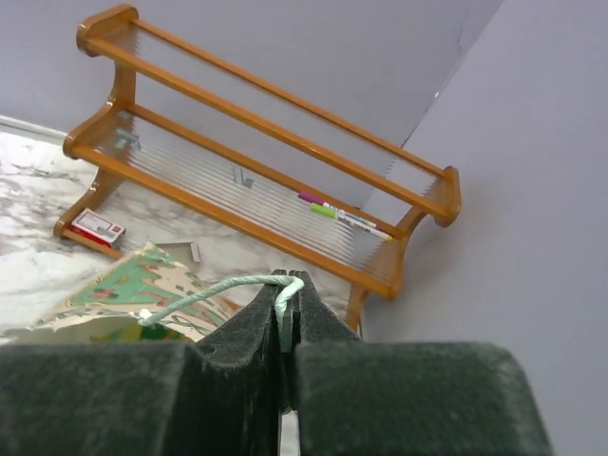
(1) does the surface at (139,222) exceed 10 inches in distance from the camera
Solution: yes
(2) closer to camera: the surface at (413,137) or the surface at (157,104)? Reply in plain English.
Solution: The surface at (157,104) is the nearer one.
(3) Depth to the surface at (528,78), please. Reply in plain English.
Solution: Maybe 18.9 inches.
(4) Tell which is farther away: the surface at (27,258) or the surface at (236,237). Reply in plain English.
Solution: That would be the surface at (236,237).
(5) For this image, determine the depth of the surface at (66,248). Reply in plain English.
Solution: 22.1 inches.
